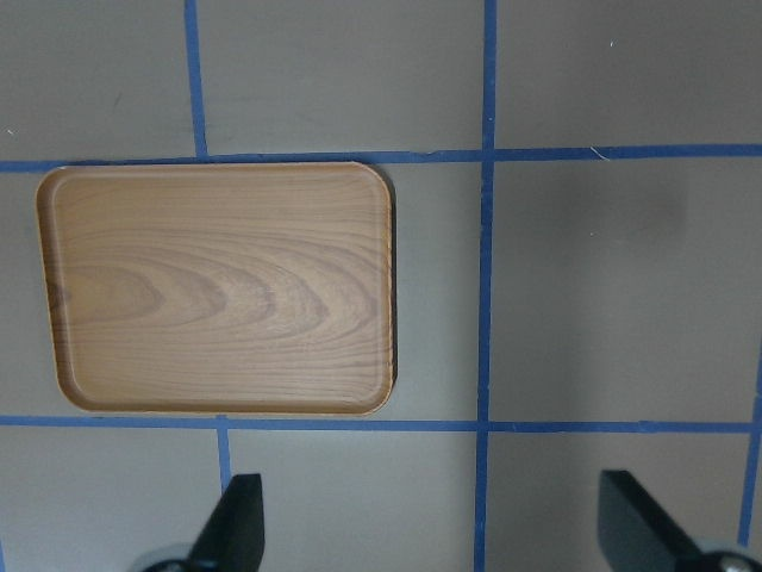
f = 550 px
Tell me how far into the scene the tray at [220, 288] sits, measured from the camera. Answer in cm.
That's 49.3 centimetres.
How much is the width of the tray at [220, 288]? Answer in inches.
It measures about 12.3 inches.
